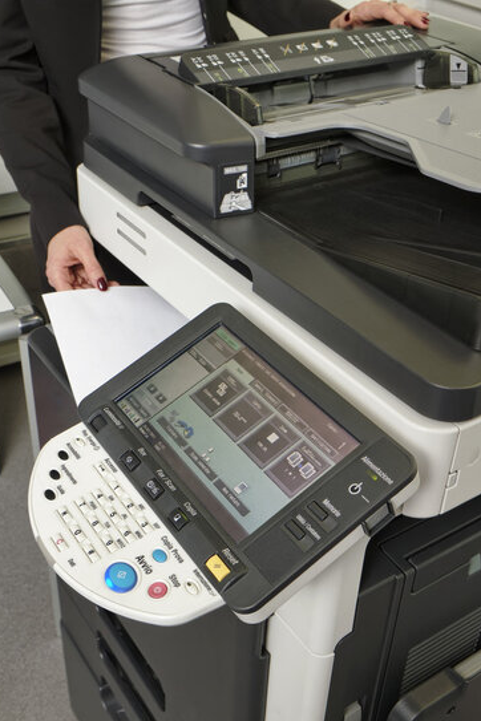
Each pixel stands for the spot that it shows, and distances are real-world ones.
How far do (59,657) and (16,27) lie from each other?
100cm

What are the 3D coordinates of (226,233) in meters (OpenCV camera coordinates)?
(-0.01, -0.11, 0.66)

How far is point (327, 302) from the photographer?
0.56 m

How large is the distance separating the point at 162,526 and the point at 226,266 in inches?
9.0

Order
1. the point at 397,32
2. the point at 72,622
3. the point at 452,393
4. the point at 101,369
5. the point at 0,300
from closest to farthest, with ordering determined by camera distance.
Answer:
the point at 452,393, the point at 101,369, the point at 397,32, the point at 72,622, the point at 0,300

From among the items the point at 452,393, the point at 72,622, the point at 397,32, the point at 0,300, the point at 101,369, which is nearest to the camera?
the point at 452,393

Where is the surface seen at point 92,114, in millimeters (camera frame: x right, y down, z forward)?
(-158, -262, 838)

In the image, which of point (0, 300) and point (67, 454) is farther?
point (0, 300)

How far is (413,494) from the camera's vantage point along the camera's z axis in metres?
0.53

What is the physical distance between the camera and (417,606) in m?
0.62

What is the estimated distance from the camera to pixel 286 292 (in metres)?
0.59

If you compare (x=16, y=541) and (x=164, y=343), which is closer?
(x=164, y=343)

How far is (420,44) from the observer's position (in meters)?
0.89

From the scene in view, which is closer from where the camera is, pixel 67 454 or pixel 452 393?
pixel 452 393

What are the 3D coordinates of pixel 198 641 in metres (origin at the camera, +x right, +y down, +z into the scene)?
(-0.04, 0.24, 0.68)

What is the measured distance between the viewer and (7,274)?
1430mm

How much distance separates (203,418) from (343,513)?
0.15m

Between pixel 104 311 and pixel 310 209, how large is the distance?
0.79ft

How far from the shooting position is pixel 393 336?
531mm

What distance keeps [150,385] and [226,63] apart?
0.37 meters

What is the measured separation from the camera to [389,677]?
651mm

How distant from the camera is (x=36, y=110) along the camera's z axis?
42.5 inches

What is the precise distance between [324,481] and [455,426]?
9cm
